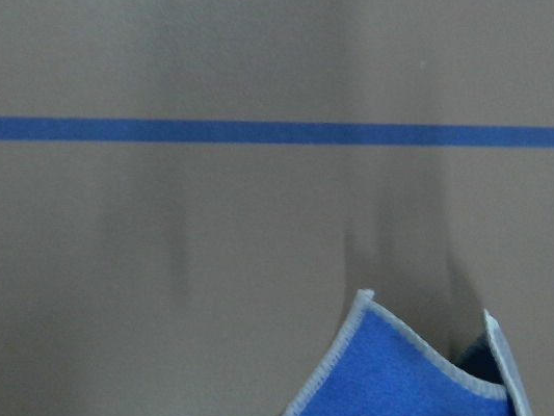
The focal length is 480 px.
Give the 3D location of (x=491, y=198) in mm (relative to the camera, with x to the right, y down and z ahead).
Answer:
(105, -5, 237)

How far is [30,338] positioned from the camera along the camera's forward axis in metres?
0.21

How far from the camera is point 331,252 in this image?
226 millimetres

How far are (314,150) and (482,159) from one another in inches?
3.30

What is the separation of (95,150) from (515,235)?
0.20 m

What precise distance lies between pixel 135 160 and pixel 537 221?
0.20 meters

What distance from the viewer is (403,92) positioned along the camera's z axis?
0.759ft

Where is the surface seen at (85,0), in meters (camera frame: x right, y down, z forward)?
(-0.084, -0.091, 0.212)

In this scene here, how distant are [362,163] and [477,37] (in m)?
0.08

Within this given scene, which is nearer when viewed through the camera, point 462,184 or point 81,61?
point 81,61

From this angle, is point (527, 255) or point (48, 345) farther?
point (527, 255)

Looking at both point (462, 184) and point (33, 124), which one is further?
point (462, 184)

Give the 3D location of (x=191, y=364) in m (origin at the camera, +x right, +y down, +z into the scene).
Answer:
(-0.039, 0.071, 0.217)

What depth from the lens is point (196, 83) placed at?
218 mm

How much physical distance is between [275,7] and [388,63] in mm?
59

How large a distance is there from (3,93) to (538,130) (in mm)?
250

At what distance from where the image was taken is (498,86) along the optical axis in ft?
0.78

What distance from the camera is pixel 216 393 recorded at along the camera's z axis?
0.22 metres

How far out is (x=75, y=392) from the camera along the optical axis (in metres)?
0.21

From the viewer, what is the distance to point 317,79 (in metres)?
0.23

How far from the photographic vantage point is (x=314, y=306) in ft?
0.74
